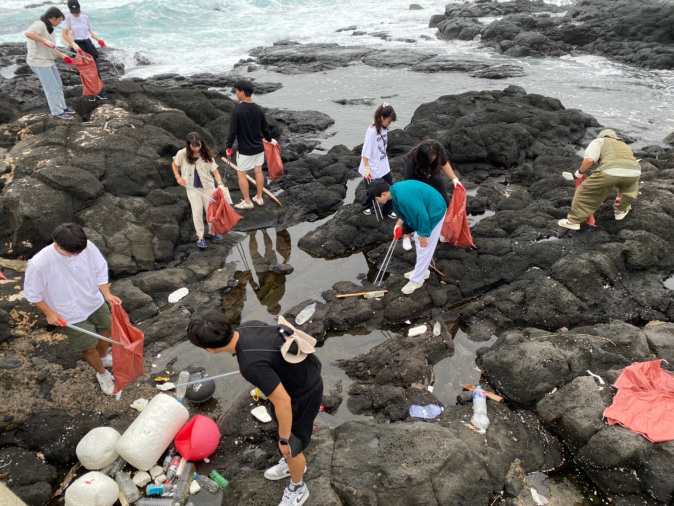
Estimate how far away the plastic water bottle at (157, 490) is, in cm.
394.7
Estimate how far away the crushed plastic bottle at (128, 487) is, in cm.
395.7
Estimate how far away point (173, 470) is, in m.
4.121
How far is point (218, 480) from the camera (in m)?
4.039
